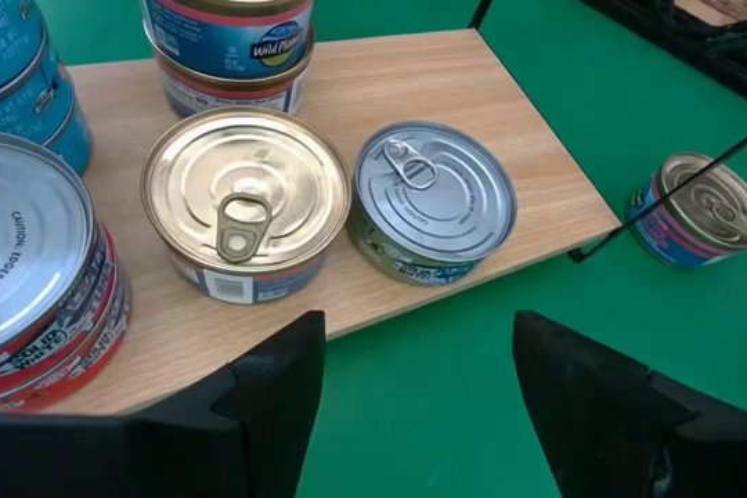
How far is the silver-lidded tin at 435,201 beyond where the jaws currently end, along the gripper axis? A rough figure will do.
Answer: 125 millimeters
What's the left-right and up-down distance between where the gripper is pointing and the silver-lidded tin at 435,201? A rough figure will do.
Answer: Right 24 millimeters and up 3 millimeters
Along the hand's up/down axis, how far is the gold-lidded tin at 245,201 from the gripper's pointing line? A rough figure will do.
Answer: Up 11 millimeters
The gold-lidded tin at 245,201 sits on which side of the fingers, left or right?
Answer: Left
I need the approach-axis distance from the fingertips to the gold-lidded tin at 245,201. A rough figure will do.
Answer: 89 millimeters
